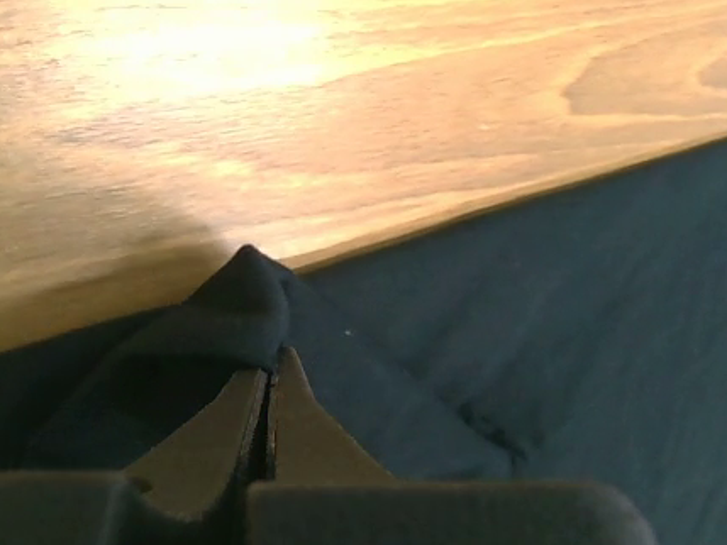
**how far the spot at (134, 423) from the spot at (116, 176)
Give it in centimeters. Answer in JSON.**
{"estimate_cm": 5.9}

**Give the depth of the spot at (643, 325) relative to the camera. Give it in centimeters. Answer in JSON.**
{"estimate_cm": 35.3}

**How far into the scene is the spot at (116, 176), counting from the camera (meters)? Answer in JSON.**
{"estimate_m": 0.151}

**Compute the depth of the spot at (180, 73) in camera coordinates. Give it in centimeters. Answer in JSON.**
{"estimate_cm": 15.6}

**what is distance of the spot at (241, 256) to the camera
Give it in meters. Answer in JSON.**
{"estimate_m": 0.169}

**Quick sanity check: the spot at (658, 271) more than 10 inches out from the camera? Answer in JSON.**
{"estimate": true}

